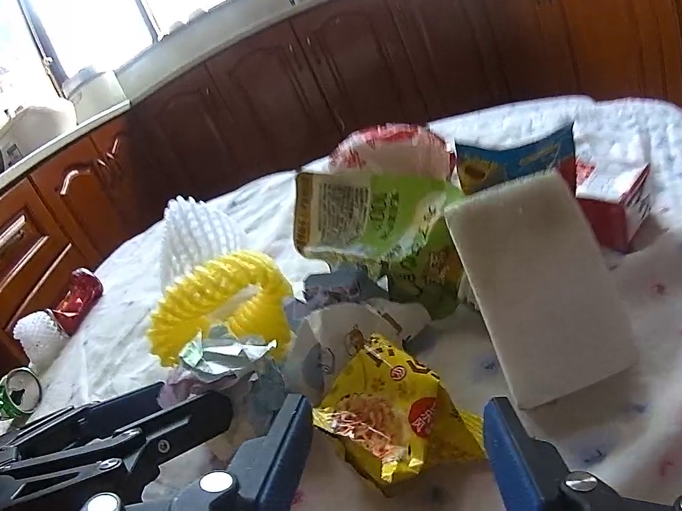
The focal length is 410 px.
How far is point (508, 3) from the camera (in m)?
1.057
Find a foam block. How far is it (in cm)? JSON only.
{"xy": [542, 282], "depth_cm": 13.6}
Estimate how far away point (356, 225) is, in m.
0.219
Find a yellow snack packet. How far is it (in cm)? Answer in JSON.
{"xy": [387, 407], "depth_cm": 13.4}
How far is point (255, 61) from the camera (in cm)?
123.9
